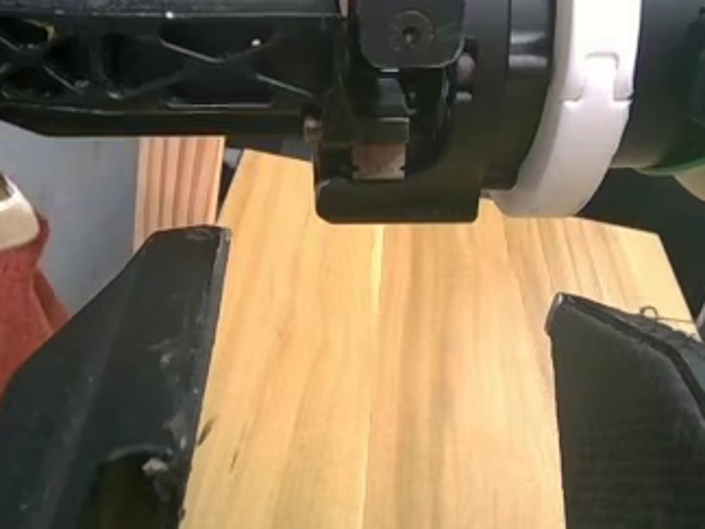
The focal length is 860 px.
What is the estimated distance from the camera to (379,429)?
1.336ft

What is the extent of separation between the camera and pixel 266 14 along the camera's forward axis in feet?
0.363

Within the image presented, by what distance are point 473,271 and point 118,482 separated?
1.492 feet

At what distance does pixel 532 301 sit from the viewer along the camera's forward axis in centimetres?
48.3

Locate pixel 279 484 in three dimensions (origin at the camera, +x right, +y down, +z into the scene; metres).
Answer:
(-0.033, 0.097, 0.382)

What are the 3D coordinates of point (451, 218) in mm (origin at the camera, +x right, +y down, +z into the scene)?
(15, -7, 134)

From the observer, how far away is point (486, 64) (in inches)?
4.63

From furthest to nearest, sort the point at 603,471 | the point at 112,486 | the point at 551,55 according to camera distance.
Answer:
the point at 551,55
the point at 603,471
the point at 112,486

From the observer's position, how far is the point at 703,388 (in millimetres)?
75

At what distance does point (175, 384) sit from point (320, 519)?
313 millimetres

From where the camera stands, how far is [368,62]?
110mm

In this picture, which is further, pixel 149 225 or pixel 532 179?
pixel 149 225

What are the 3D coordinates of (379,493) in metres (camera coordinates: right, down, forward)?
(0.012, 0.100, 0.377)

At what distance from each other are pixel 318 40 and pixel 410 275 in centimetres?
39.6

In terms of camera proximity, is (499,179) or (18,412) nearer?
(18,412)

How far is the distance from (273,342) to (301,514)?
0.116m

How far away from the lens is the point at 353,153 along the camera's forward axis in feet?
0.405

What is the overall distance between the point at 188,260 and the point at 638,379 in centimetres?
4.6

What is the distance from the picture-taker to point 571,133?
122 mm

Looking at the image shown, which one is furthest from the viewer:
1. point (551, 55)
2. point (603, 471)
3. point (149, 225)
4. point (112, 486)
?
point (149, 225)

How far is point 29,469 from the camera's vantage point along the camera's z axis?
6.0 cm

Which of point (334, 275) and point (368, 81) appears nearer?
point (368, 81)

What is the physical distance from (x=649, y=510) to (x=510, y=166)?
6.5 centimetres
